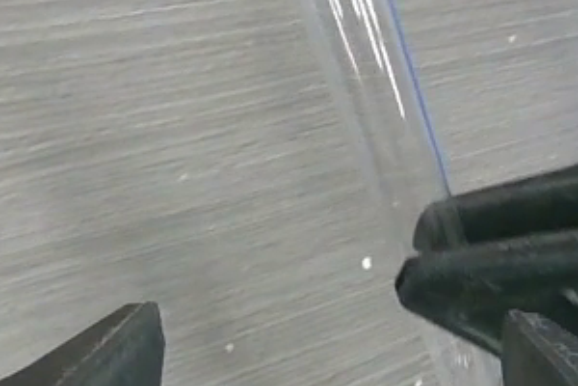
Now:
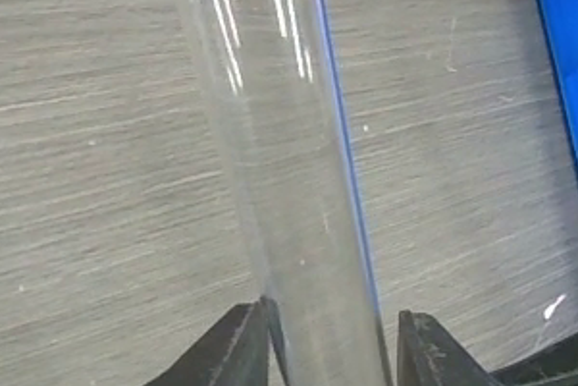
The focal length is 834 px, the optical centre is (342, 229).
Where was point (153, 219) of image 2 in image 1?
[304, 118]
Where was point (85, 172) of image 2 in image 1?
[243, 71]
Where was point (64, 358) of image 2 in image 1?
[221, 243]
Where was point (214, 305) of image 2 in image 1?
[359, 205]
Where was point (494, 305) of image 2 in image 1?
out of view
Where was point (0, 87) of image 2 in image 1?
out of view
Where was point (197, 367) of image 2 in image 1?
on the gripper
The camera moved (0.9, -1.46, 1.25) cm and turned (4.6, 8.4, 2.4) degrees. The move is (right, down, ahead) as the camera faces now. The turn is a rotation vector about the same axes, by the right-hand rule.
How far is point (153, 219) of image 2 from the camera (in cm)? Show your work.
Match in image 1: (304, 118)
Lens distortion: small
With the camera's turn undone = (304, 118) rotated by (-4.6, -8.4, -2.4) degrees = (177, 189)
Shift in y = 189 - 219 = -30 px
Pixels from centre = 189 - 229 = -40 px
Depth = (focal length · move down - pixels from centre · move ahead) / shift = (834 · (-1.46) - (-40) · 1.25) / (-30) = (-1217.64 - (-50)) / (-30) = -1167.64 / (-30) = 38.9 cm
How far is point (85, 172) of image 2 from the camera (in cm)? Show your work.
Match in image 1: (243, 71)
Lens distortion: small
With the camera's turn undone = (243, 71) rotated by (-4.6, -8.4, -2.4) degrees = (112, 143)
Shift in y = 143 - 172 = -29 px
Pixels from centre = 143 - 229 = -86 px
Depth = (focal length · move down - pixels from centre · move ahead) / shift = (834 · (-1.46) - (-86) · 1.25) / (-29) = (-1217.64 - (-107.5)) / (-29) = -1110.14 / (-29) = 38.3 cm
